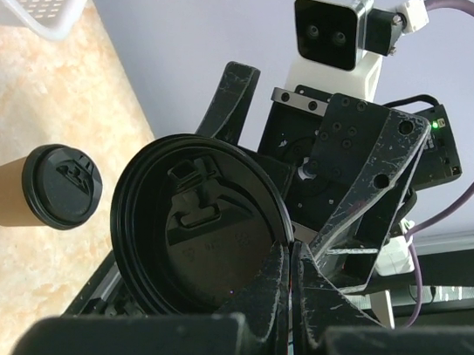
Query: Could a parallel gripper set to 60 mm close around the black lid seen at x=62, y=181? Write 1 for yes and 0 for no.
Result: 0
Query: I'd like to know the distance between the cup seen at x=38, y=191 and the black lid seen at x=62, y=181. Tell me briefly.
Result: 27 mm or so.
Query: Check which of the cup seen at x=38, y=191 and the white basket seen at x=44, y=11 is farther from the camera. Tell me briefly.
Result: It would be the white basket.
